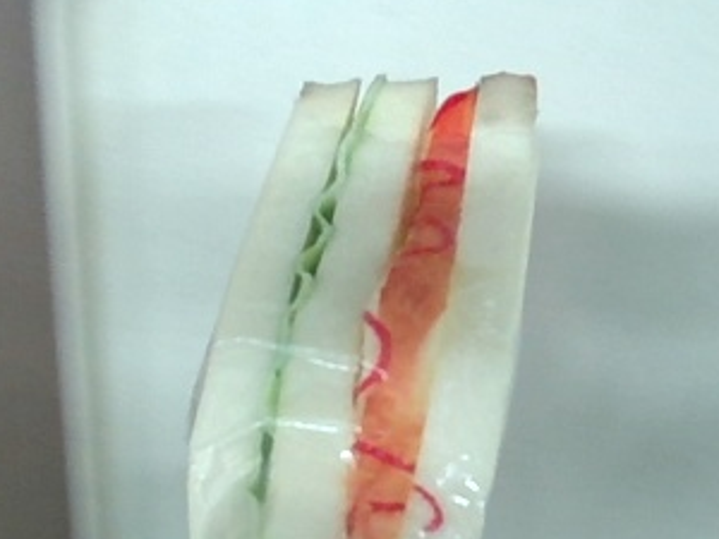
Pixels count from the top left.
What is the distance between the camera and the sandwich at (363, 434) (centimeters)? 12.9
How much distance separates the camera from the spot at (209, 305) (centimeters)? 26.8
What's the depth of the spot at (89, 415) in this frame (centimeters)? 27.8
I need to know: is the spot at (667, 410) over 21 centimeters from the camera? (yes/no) Yes.
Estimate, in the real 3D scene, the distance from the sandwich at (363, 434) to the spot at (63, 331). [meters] 0.168
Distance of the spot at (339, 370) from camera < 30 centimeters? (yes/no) Yes.
